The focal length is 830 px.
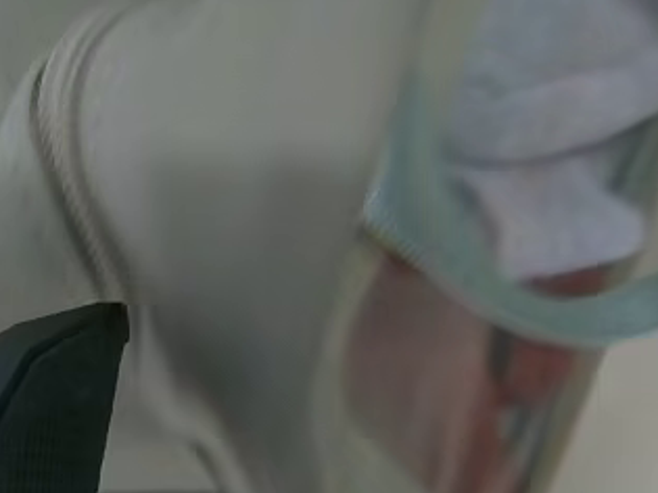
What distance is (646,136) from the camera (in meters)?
0.210

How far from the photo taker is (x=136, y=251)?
0.099m

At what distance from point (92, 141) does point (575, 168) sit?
14.1cm

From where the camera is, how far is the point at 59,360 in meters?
0.077

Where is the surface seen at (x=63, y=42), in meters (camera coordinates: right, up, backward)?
(-0.035, 0.027, -0.109)

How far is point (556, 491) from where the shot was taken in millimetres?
184

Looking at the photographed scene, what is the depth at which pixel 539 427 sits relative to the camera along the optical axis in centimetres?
19.0

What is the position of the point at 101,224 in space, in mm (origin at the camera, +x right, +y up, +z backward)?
(-27, 3, -100)

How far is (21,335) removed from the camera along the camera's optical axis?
78 millimetres

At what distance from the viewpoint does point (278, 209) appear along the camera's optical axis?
8.9cm

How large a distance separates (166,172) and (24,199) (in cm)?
2.4

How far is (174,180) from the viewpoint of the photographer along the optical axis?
0.094m

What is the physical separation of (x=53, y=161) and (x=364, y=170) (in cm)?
4.1

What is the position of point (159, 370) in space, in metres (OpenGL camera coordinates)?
(-0.021, -0.016, -0.102)

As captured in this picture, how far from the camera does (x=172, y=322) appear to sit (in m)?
0.099
